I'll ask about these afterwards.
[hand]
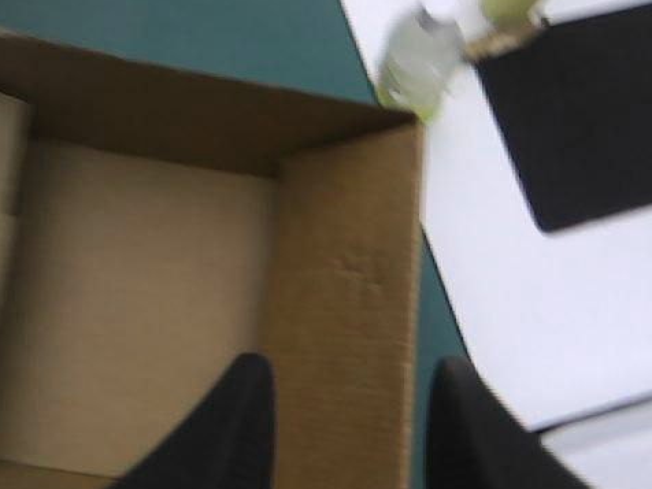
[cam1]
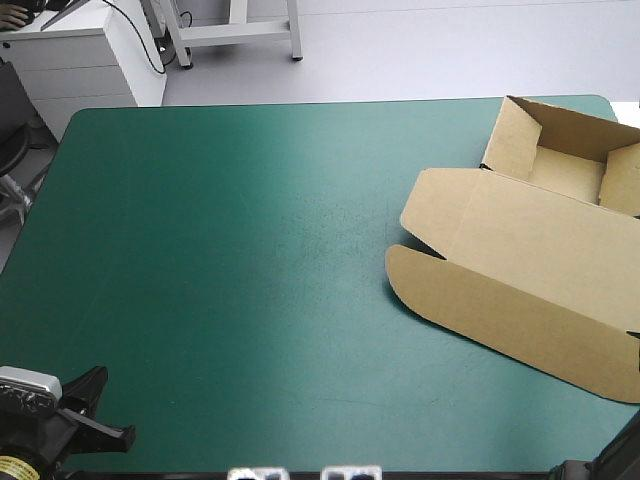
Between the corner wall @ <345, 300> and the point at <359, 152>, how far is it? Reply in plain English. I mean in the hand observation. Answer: From the point at <359, 152> to the corner wall @ <345, 300> it is 0.080m.
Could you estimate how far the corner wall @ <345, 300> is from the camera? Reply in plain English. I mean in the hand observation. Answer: In camera coordinates, the corner wall @ <345, 300> has a depth of 0.336m.
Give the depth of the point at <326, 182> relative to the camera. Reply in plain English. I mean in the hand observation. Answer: From where the picture was taken, the point at <326, 182> is about 0.372m away.
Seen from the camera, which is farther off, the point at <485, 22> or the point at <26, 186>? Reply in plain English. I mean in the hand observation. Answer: Comparing how far the point at <485, 22> and the point at <26, 186> are from the camera, the farther is the point at <485, 22>.
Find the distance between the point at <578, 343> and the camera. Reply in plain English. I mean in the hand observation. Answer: From where the picture was taken, the point at <578, 343> is about 0.448m away.
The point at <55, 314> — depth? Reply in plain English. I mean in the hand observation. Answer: Seen from the camera, the point at <55, 314> lies at a depth of 0.399m.
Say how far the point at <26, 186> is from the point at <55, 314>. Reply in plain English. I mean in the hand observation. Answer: In the real scene, the point at <26, 186> and the point at <55, 314> are separated by 0.082m, point to point.
